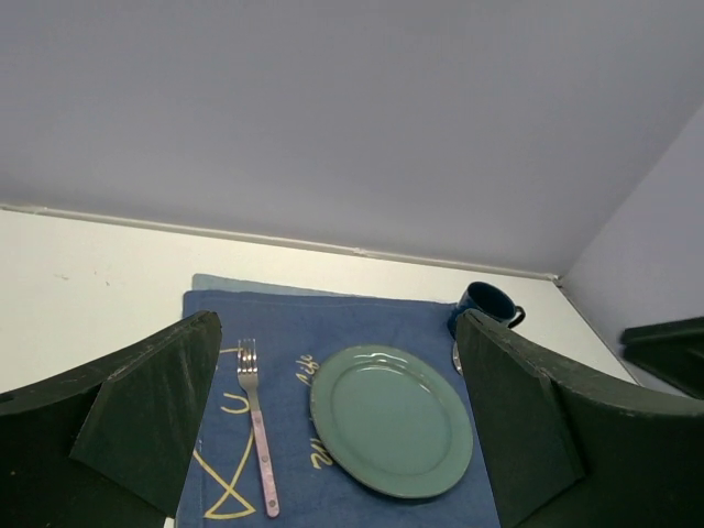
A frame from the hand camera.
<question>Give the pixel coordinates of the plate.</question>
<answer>(392,420)</answer>
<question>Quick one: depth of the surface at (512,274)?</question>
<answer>Looking through the camera, the surface at (512,274) is about 98.1 centimetres away.</answer>
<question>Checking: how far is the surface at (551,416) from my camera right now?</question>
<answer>From the lens, the surface at (551,416) is about 8.1 centimetres away.</answer>
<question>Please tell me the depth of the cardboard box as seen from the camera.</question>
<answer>There isn't a cardboard box in this view.</answer>
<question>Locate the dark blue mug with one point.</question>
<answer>(488,304)</answer>
